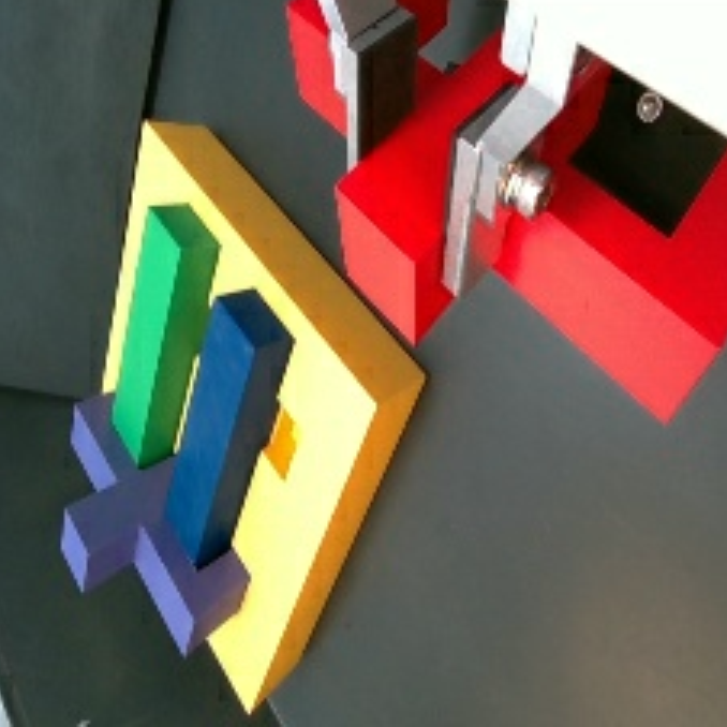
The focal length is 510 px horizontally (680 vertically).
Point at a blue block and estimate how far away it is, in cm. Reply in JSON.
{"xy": [242, 361], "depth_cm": 27.2}
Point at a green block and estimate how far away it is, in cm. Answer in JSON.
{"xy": [178, 258], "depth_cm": 29.5}
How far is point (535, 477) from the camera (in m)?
0.270
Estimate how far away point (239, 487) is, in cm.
32.1
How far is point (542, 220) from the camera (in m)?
0.145
